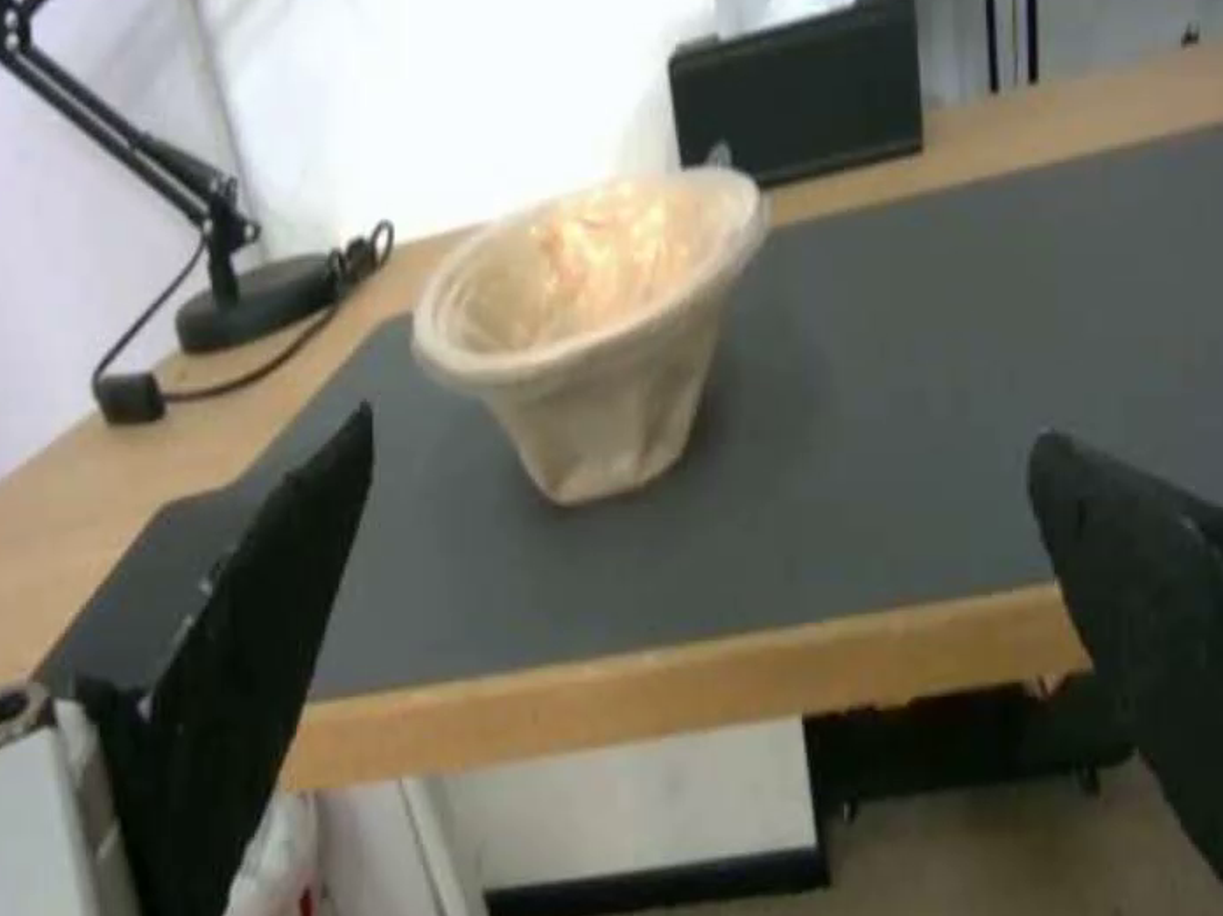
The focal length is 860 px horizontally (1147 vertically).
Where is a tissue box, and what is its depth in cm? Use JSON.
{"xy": [818, 95], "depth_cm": 67.5}
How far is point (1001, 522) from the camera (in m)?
0.29
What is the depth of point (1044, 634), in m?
0.26
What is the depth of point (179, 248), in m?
0.91
